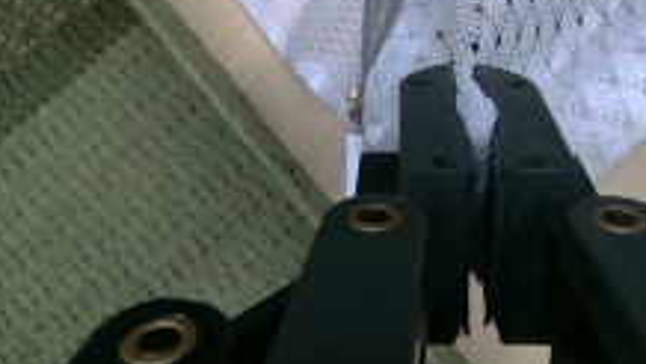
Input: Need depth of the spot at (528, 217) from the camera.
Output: 0.084 m
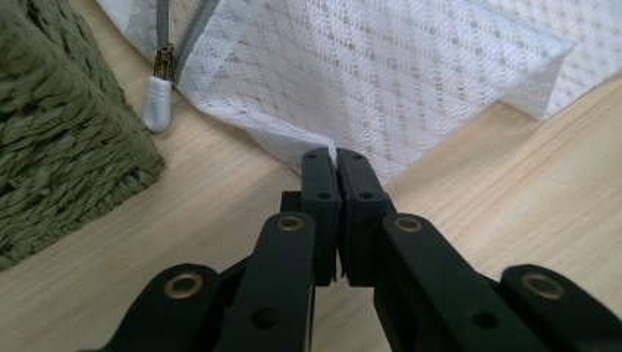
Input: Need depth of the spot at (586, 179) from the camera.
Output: 0.124 m
